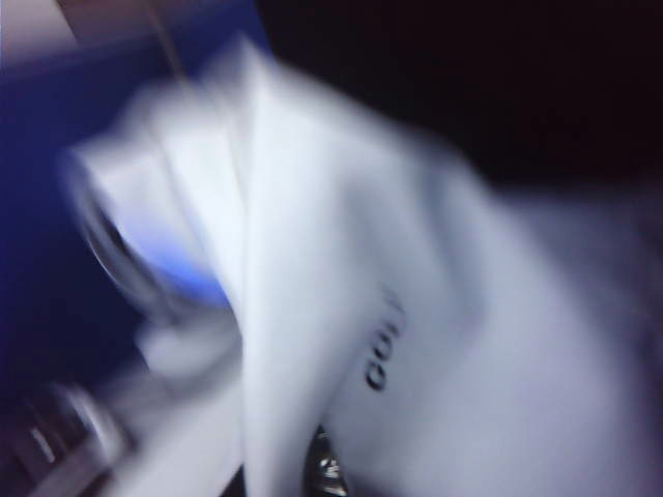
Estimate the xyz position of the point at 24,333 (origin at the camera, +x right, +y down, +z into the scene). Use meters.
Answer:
(-0.400, 0.111, 0.604)

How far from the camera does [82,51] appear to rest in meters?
0.635

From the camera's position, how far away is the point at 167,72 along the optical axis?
73.0 cm

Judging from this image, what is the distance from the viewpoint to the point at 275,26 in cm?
42.3

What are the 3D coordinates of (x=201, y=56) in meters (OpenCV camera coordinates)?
(-0.203, -0.285, 0.706)

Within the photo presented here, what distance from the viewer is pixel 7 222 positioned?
579 millimetres

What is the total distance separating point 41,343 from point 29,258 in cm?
11.4

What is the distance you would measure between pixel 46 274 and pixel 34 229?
61 millimetres

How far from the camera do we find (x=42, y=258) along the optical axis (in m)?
0.613

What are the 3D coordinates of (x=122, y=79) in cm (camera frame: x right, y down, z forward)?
(-30.8, -24.1, 68.0)

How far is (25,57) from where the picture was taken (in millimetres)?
582

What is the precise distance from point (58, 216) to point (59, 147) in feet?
0.298

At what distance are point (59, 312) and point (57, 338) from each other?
0.115 ft

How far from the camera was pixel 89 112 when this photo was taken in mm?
647

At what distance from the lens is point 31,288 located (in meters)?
0.606

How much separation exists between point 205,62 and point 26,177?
0.964 feet

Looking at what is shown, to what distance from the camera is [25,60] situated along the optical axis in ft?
1.910

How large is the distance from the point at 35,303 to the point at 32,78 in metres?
0.286
